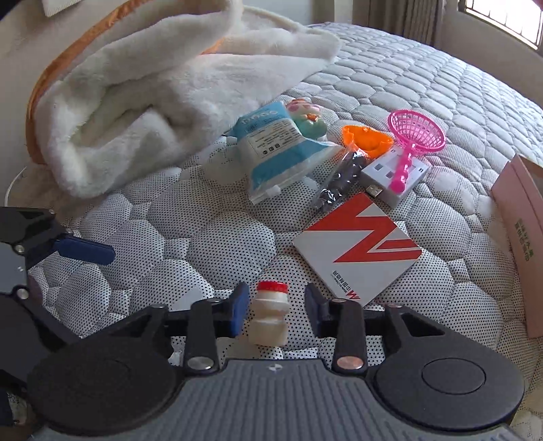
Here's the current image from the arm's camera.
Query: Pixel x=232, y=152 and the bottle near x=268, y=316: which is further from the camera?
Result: pixel x=232, y=152
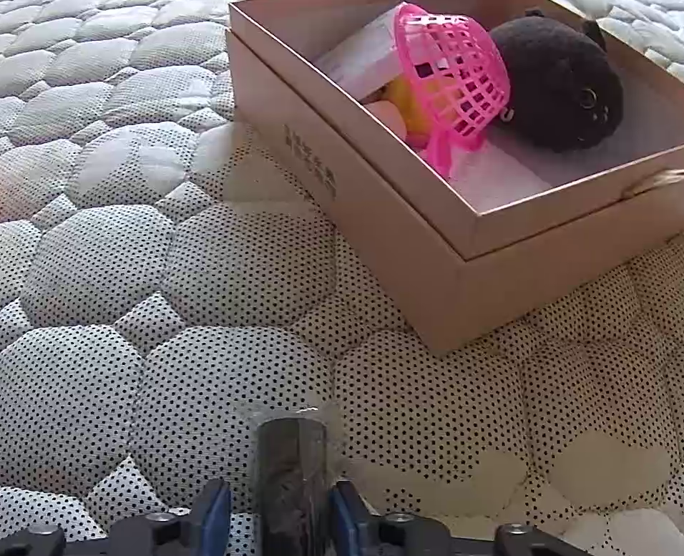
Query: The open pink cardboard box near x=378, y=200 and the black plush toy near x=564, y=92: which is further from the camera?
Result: the black plush toy
